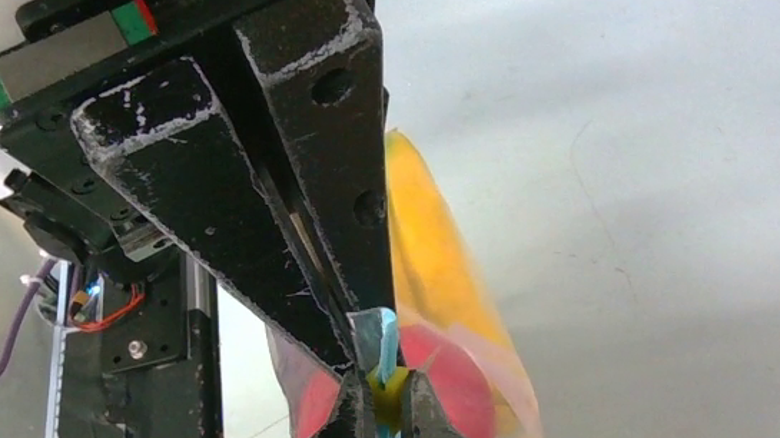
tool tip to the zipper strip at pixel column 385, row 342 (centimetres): 1.1
